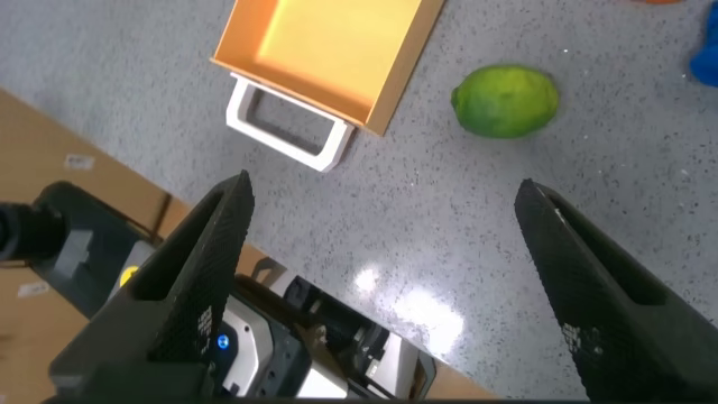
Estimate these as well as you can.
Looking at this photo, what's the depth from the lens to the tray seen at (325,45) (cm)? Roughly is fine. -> Its depth is about 41 cm.
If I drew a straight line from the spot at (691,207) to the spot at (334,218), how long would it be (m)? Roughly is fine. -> Looks like 0.32 m.
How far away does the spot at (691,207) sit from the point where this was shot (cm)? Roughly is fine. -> Its depth is about 30 cm.
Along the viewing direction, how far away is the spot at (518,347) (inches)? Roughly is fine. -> The spot at (518,347) sits about 13 in away.
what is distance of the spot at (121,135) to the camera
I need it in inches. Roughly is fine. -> Close to 20 in.
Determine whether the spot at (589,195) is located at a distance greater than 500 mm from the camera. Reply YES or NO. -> NO
